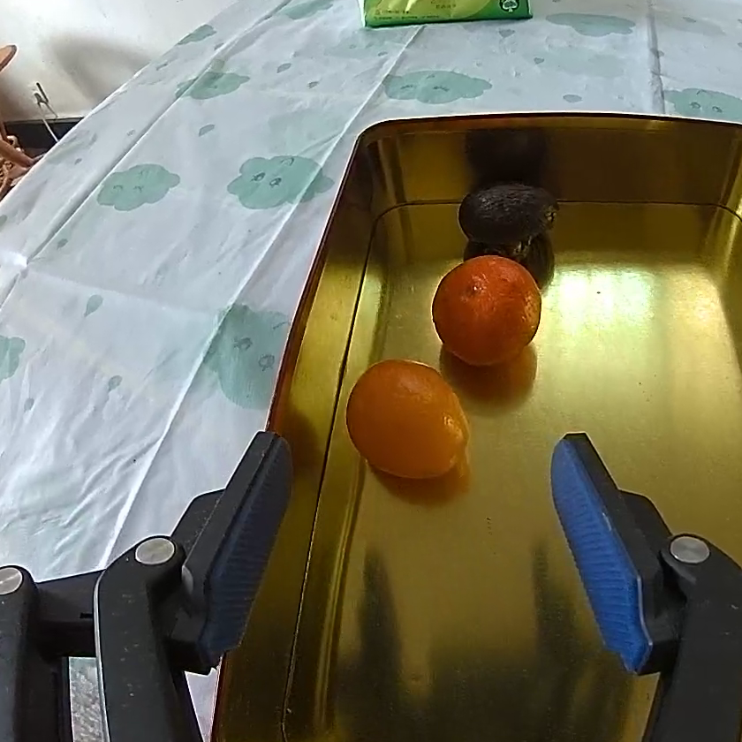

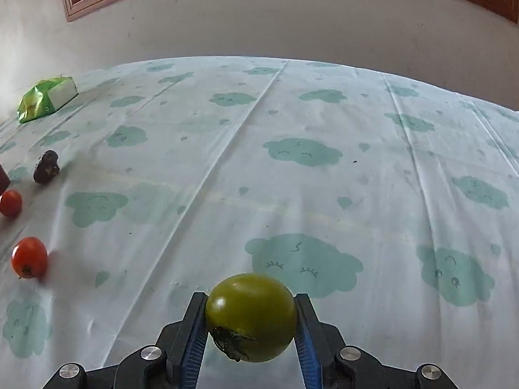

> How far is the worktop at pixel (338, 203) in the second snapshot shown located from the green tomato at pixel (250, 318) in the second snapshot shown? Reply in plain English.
Around 5.3 in.
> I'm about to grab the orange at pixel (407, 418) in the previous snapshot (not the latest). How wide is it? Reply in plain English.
Somewhere near 1.5 in.
